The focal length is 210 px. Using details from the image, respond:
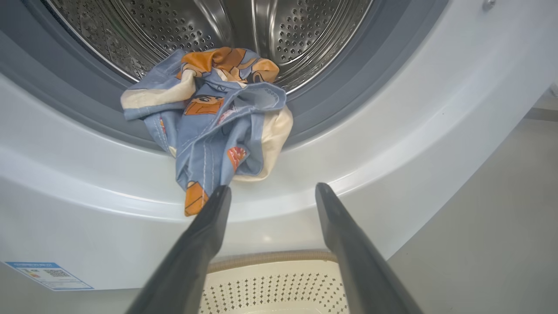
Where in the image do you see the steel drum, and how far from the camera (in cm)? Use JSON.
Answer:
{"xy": [305, 35], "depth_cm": 46.8}

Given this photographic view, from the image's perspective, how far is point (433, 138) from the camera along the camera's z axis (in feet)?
0.619

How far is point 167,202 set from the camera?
0.221 metres

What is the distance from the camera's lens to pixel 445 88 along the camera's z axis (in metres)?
0.171

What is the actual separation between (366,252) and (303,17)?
19.87 inches

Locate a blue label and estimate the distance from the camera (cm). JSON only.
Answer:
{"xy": [48, 275], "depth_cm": 26.5}

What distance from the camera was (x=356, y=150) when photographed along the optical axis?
0.673ft

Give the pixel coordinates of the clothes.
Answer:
[209,118]

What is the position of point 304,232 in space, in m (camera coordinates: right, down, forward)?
(0.034, 0.101, 0.269)

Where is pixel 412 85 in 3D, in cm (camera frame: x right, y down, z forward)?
(10.8, -5.3, 16.9)

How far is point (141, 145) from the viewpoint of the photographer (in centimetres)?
18.1

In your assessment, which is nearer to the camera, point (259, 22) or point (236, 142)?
point (236, 142)

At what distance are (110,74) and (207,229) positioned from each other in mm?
201

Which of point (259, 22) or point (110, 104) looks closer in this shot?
point (110, 104)

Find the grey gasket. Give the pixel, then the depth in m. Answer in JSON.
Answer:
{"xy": [348, 87], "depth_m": 0.164}

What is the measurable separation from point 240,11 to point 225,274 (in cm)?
47.7

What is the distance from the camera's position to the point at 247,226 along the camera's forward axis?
244 mm

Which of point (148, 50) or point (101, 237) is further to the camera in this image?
point (148, 50)

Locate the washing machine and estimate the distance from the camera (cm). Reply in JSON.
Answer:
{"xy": [392, 131], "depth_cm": 19.4}

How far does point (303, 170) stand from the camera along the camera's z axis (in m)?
0.216

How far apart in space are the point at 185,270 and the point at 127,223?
200 mm

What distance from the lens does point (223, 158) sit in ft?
0.451

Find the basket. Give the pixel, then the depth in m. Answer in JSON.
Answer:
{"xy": [279, 283], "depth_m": 0.327}
